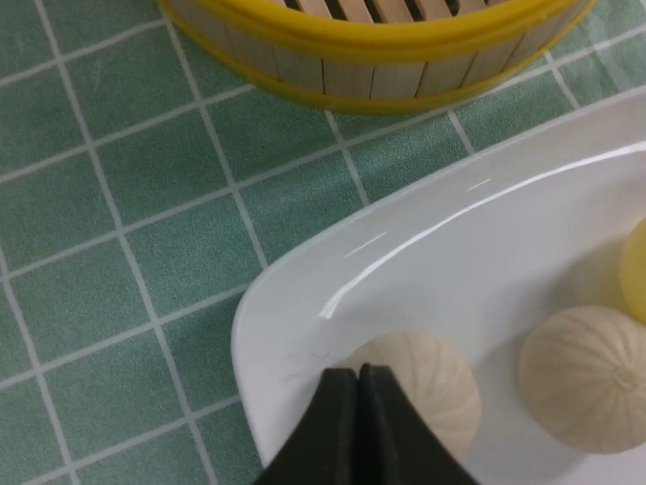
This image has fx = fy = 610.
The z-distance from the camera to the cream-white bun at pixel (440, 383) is 200 millimetres.
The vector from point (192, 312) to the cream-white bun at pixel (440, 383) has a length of 103 millimetres.
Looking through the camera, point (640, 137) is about 240 millimetres away.
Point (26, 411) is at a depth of 240 millimetres.
